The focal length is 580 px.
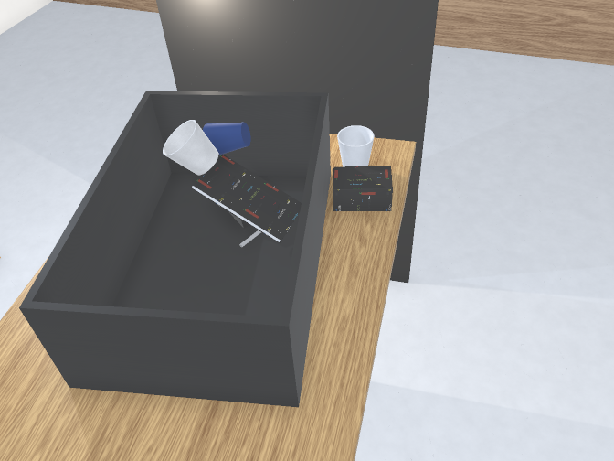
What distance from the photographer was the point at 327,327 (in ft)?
3.483

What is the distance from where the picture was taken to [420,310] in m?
1.987

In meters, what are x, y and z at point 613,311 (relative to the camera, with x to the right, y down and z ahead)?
(1.009, 0.266, 1.945)

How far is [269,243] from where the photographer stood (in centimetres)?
121.9

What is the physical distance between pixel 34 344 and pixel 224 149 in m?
0.517

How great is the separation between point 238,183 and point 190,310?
27.0cm

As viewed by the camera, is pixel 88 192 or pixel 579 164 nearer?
pixel 88 192

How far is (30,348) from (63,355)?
7.18 inches

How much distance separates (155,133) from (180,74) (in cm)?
45.9

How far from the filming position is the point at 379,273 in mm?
1148

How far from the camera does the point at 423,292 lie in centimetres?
204.3

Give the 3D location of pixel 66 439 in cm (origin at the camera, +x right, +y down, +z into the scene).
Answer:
(-38.7, 33.6, 93.0)

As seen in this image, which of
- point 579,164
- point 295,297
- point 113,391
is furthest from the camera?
point 579,164

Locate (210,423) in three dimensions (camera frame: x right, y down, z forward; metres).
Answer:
(-0.156, 0.310, 0.939)

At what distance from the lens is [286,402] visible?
0.943 meters

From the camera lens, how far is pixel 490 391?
1.757m

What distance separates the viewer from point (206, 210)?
1304 millimetres

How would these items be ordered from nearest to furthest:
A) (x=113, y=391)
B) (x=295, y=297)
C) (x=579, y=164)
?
(x=295, y=297)
(x=113, y=391)
(x=579, y=164)

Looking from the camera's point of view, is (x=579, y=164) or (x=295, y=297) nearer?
(x=295, y=297)

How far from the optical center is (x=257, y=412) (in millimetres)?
949

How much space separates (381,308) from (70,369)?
55.1cm

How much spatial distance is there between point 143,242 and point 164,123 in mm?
278
